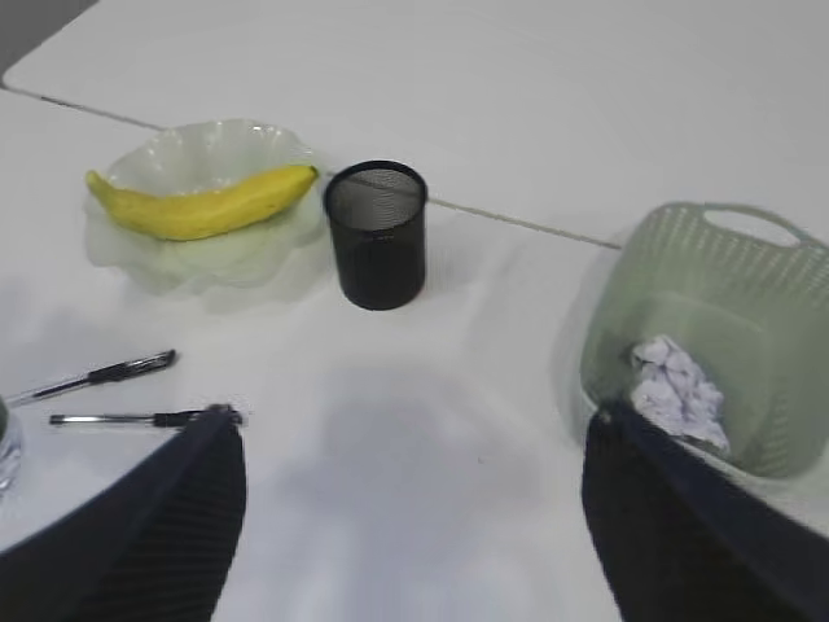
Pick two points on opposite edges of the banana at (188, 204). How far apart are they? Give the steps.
True size: about 17.0 cm
Endpoints: (103, 207), (295, 201)
Apparent size = sqrt((295 - 103)^2 + (207 - 201)^2) = 192 px
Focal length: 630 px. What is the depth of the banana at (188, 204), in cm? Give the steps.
Distance = focal length * true size / apparent size = 630 * 17.0 / 192 = 55.8 cm
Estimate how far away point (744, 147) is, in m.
0.658
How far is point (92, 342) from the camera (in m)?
0.557
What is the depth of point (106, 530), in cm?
7.5
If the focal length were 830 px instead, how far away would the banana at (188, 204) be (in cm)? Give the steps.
Distance = focal length * true size / apparent size = 830 * 17.0 / 192 = 73.5 cm
